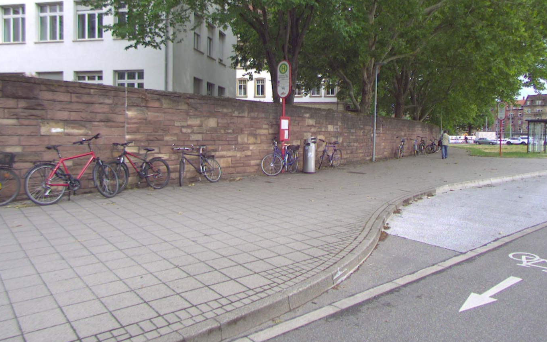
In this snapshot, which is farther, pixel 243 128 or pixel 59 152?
pixel 243 128

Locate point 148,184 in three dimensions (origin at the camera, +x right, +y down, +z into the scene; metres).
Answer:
(-2.86, 0.29, 9.16)

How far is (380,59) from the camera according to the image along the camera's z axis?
20.5 m

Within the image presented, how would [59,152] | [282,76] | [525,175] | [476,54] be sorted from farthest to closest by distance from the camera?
1. [476,54]
2. [525,175]
3. [282,76]
4. [59,152]

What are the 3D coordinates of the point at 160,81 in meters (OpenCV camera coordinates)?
(-5.53, -4.17, 19.10)

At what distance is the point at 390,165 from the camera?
16.7 m

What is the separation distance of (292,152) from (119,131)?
6.14m

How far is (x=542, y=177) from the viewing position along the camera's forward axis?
15514mm

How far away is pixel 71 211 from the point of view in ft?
21.7

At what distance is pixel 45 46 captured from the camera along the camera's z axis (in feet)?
66.4

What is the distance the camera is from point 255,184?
1021cm

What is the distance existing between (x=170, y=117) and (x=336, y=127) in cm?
823

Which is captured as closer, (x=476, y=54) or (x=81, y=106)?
(x=81, y=106)

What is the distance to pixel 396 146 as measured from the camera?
22486 millimetres

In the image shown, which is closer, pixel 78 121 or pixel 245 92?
pixel 78 121

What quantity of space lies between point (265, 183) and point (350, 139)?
25.5 feet

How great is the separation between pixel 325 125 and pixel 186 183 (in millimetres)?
7168

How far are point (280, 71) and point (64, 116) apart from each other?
22.8ft

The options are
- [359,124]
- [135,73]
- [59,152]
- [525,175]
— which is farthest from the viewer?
[135,73]

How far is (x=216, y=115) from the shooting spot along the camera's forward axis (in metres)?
11.0

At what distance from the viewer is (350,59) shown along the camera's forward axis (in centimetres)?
1806

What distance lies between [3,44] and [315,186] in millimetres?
19958

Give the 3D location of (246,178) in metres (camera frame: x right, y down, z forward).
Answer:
(-0.76, 0.20, 11.36)
